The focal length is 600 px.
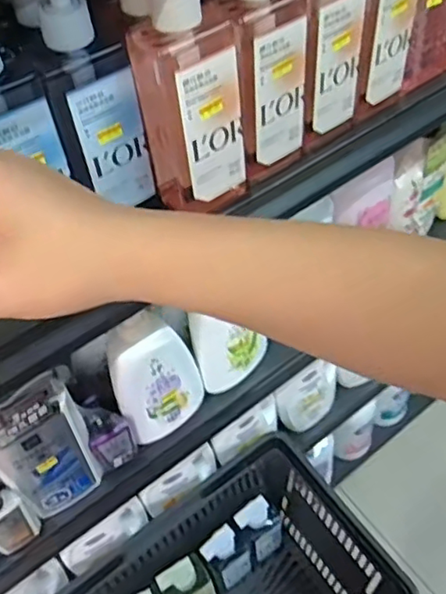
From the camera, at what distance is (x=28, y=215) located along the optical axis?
0.310 meters

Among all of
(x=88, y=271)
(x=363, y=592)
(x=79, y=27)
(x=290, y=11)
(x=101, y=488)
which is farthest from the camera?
(x=363, y=592)

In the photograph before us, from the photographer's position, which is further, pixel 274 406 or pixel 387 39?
pixel 274 406

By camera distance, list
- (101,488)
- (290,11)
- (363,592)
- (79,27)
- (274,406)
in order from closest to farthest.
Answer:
(79,27) < (290,11) < (101,488) < (363,592) < (274,406)

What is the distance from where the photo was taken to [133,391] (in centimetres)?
69.1

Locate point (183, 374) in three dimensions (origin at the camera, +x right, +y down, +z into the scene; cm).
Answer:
(-4.8, 9.2, 73.3)

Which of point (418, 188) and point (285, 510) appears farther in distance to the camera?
point (285, 510)

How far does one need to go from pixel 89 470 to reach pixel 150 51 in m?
0.503

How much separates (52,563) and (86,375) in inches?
14.80

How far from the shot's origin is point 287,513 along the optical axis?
3.681 feet

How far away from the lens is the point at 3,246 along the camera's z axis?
0.307 meters

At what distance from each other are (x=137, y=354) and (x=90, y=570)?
0.440m

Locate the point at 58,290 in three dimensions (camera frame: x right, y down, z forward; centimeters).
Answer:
(-8.9, -0.4, 32.4)

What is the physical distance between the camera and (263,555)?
3.522 ft

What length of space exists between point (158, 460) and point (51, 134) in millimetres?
507

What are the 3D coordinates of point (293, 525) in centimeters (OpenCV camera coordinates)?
(12.8, 41.2, 112.9)

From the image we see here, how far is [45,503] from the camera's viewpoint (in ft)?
2.334

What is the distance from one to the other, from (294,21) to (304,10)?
0.011 meters

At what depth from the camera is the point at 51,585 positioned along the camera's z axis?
0.946 metres

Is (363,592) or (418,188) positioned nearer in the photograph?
(418,188)

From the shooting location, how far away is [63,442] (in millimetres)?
653

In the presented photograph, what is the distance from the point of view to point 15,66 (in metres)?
0.424

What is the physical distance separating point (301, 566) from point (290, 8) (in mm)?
968
